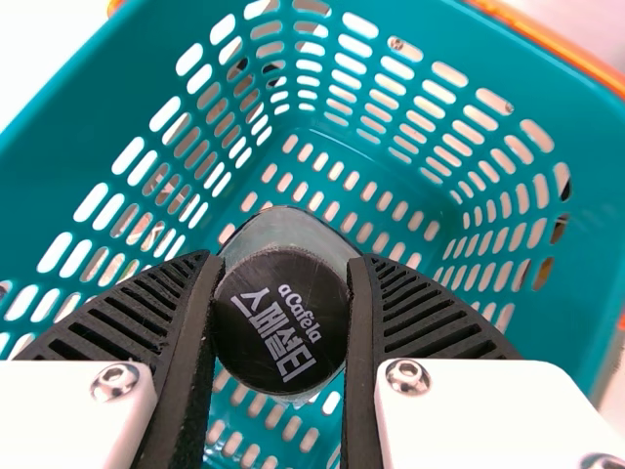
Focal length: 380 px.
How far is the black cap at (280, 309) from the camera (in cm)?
10.5
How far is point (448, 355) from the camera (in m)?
0.08
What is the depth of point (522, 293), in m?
0.21
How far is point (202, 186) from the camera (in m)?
0.31
